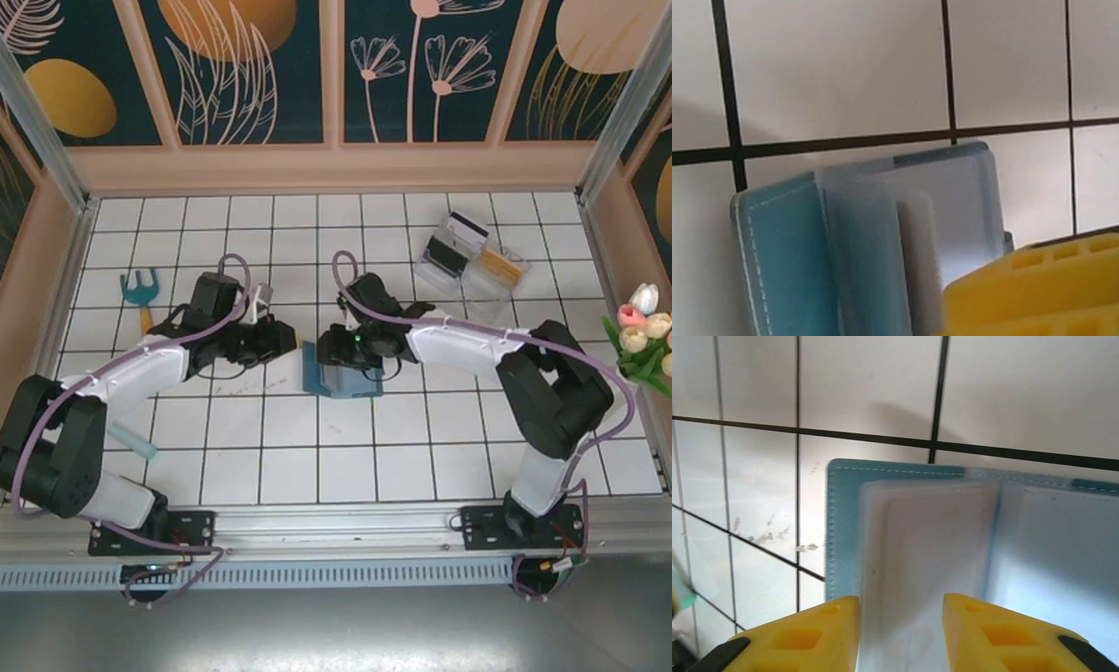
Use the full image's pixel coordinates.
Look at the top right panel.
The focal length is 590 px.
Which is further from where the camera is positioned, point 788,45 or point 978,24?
point 978,24

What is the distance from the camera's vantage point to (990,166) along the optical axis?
0.257 meters

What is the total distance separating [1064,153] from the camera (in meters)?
0.312

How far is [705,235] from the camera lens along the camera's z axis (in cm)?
16.9

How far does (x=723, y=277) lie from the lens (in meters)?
0.173

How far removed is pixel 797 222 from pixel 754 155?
0.95 inches

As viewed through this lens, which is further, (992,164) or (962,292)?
(992,164)

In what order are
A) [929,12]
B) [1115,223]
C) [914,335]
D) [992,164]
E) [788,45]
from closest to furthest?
1. [914,335]
2. [788,45]
3. [929,12]
4. [992,164]
5. [1115,223]

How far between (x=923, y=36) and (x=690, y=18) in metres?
0.094

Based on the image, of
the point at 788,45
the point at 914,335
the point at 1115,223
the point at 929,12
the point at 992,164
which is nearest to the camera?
the point at 914,335

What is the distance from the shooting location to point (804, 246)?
0.615ft

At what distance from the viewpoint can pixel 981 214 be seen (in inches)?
9.89

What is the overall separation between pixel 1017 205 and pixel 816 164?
11.9 cm

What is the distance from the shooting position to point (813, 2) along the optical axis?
19.9cm

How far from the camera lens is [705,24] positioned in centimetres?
17.3

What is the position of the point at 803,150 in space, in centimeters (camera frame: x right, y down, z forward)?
(-2.9, -0.5, 19.4)

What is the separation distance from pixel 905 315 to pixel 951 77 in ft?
0.376

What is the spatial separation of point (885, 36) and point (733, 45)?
62 millimetres

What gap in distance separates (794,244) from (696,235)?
3.0 centimetres

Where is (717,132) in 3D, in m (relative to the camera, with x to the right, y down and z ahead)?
(-0.050, -0.009, 0.174)

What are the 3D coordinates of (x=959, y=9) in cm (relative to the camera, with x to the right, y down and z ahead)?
(2.7, -6.5, 25.1)

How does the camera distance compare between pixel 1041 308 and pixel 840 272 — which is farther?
pixel 840 272

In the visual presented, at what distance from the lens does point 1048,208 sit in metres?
0.301
